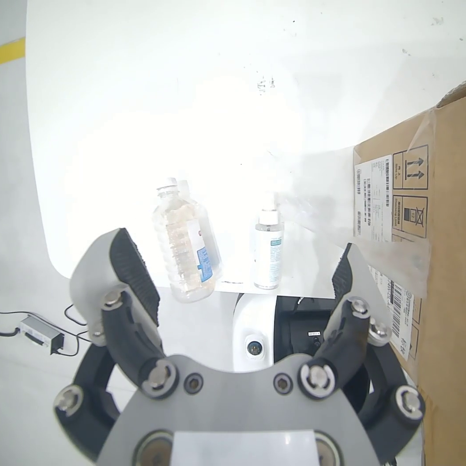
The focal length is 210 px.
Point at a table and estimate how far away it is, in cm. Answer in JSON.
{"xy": [186, 88], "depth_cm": 30.4}
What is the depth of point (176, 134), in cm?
32.0
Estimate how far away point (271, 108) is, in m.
0.294
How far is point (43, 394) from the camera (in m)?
1.396
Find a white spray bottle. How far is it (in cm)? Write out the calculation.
Pixel: (269, 251)
Endpoints: (265, 289), (271, 193)
Size in pixels = sqrt((271 - 265)^2 + (289 - 193)^2) = 96 px
True size: about 14.3 cm
Distance from the camera = focal length * true size / size in pixels = 210 * 14.3 / 96 = 31.3 cm
